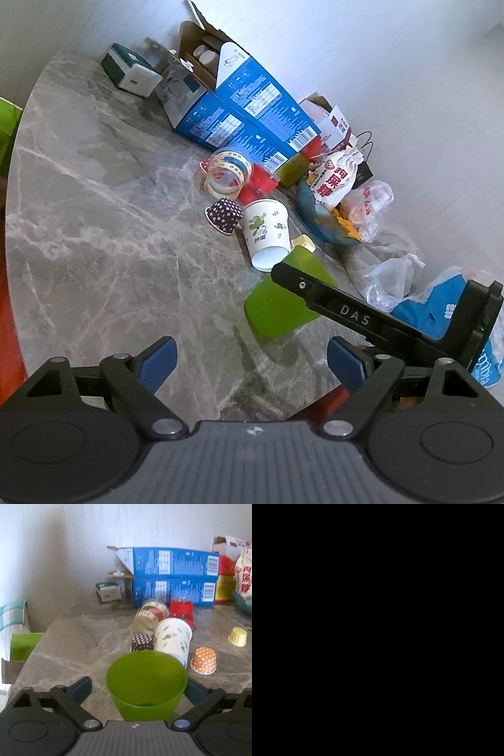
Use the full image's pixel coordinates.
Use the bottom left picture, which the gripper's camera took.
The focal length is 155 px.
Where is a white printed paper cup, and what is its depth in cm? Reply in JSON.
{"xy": [173, 639], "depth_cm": 23.4}
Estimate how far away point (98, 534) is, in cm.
57.1
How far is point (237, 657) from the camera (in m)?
0.272
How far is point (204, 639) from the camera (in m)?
0.335
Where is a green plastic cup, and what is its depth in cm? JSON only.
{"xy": [146, 684], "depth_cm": 16.2}
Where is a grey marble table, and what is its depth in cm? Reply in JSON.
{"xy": [77, 644], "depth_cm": 34.5}
